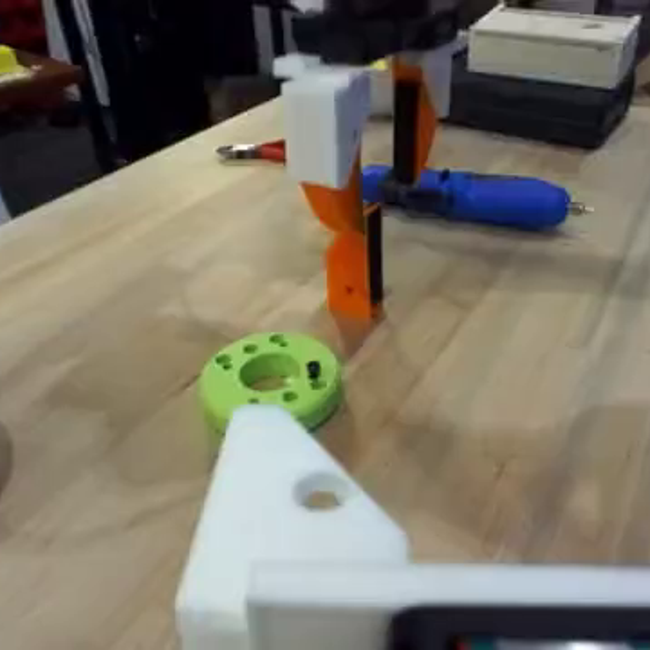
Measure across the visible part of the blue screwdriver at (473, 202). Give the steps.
Physical span ≈ 4.3 cm
Edges: (471, 221), (477, 174)
Span in pixels = √((477 - 471)² + (221 - 174)²) = 47 px
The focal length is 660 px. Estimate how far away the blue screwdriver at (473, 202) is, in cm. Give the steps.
Distance from the camera = focal length · physical span / span in pixels = 660 · 4.3 / 47 = 60.4 cm
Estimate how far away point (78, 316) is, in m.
0.505
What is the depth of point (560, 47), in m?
0.776
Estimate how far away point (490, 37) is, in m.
0.807
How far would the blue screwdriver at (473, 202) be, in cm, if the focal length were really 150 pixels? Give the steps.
Distance from the camera = focal length · physical span / span in pixels = 150 · 4.3 / 47 = 13.7 cm
